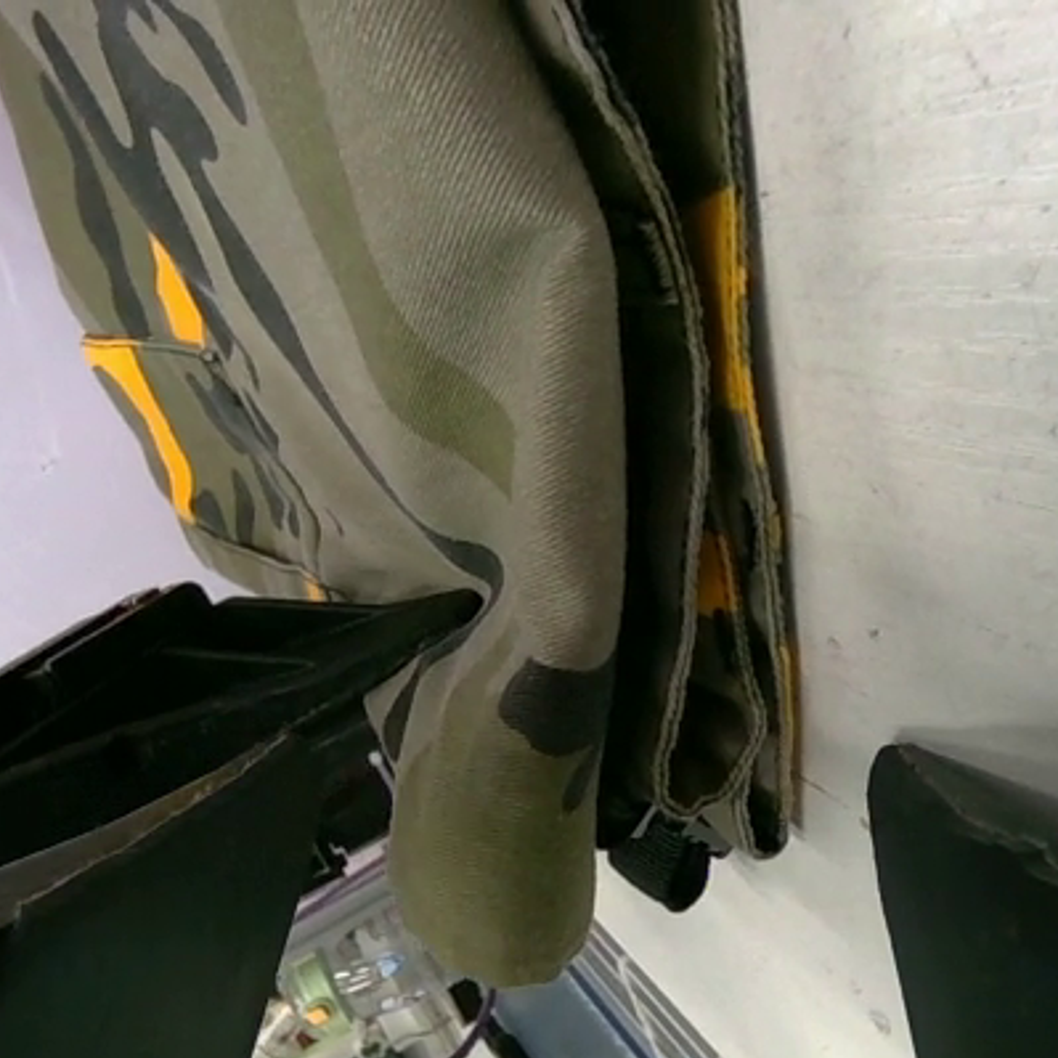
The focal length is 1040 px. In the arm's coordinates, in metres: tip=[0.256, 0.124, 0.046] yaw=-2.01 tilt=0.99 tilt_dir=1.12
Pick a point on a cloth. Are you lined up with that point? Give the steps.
Cloth: at (404, 258)
Going straight down, the gripper lands at: (593, 767)
Gap right in the picture ≈ -0.042 m
Gap up in the picture ≈ 0.059 m
Picture right, in the arm's axes = (cos(yaw), sin(yaw)) = (cos(-2.01), sin(-2.01)) = (-0.425, -0.905)
Picture up, in the arm's axes = (-sin(yaw), cos(yaw)) = (0.905, -0.425)
Move = gap right × picture right + gap up × picture up = -0.042 × (-0.425, -0.905) + 0.059 × (0.905, -0.425) = (0.071, 0.013) m
Target = tip + move = (0.256, 0.124) + (0.071, 0.013) = (0.327, 0.137) m
Length of the move = √(0.071² + 0.013²) = 0.072 m
Lined up (within 0.02 m)? 0.072 ≥ 0.02, so no
